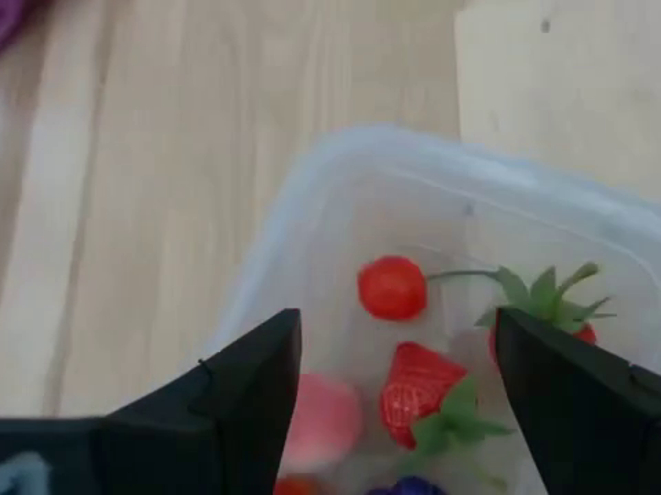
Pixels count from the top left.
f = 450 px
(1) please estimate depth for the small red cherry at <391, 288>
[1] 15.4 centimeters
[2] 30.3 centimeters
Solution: 1
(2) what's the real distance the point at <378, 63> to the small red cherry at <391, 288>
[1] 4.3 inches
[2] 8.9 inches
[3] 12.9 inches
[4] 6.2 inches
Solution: 1
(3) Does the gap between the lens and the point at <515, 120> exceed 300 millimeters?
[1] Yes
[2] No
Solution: 2
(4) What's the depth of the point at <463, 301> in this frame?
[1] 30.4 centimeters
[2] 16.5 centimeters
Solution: 2
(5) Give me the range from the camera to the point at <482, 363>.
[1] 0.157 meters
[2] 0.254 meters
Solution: 1
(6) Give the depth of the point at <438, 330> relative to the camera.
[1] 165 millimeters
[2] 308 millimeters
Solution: 1
